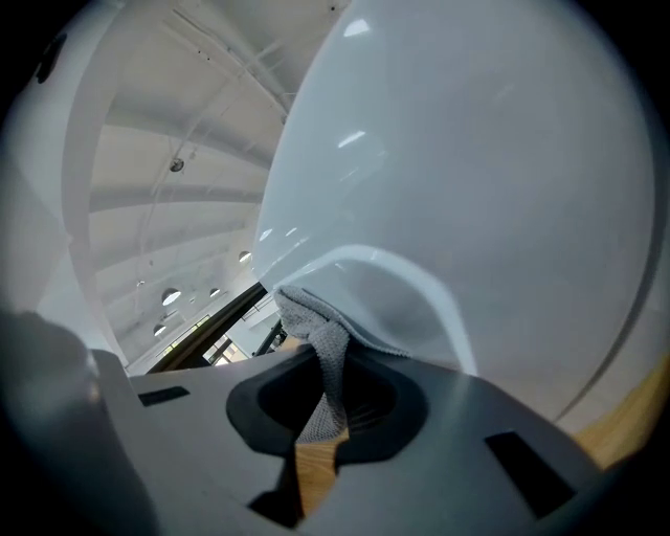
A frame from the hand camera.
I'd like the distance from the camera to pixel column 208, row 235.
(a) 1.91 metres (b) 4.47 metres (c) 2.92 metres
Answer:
b
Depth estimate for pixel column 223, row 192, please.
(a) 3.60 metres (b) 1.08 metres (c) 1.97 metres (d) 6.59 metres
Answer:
a
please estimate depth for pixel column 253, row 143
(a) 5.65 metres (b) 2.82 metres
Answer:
b
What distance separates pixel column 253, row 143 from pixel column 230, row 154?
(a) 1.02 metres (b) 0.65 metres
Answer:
b
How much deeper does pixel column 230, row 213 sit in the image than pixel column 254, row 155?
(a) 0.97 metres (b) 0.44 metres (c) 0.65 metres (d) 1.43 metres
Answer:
d
